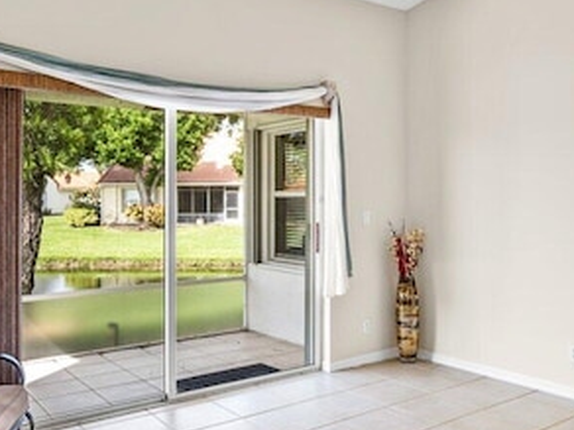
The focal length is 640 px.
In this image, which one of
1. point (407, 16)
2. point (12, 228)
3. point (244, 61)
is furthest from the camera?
point (407, 16)

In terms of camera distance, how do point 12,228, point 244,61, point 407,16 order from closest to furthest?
point 12,228, point 244,61, point 407,16

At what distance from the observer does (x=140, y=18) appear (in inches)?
164

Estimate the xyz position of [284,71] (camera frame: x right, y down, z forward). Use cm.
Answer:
(-2, -109, 483)

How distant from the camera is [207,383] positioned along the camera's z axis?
4.82 metres

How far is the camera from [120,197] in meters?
4.34

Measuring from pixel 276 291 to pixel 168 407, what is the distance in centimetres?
161

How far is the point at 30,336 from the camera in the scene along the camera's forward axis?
4189mm

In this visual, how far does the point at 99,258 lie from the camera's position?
4.35 m

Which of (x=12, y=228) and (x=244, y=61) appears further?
(x=244, y=61)

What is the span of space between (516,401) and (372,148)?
7.50 ft

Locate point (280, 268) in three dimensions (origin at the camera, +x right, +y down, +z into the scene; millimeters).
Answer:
(-52, 462, 5588)

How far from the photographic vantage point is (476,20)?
4.90 meters

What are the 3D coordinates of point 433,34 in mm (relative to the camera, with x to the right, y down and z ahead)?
(1236, -1521, 5287)

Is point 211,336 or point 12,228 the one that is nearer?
point 12,228

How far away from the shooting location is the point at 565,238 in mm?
4327

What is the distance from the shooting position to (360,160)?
17.3 ft

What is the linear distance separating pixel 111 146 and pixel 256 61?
4.00 feet

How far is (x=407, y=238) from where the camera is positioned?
5.37 meters

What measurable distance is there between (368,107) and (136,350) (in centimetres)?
272

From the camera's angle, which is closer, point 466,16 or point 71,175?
point 71,175

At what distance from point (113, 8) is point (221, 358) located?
2866 mm

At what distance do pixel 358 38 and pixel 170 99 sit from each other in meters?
1.85
